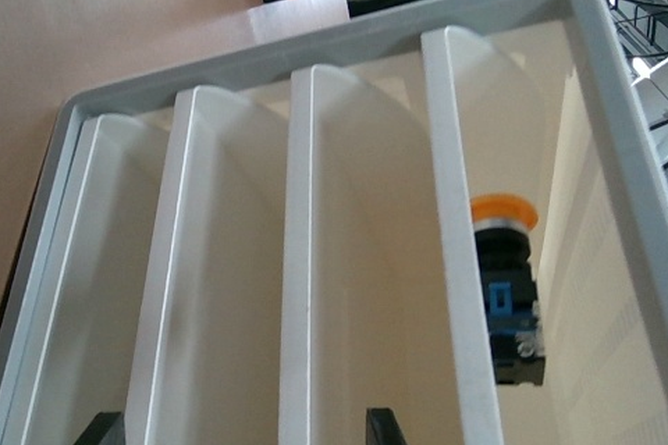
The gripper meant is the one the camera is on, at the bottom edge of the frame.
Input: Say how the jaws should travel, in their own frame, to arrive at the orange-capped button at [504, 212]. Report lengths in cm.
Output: 11.0 cm right; 6.3 cm up; 8.1 cm forward
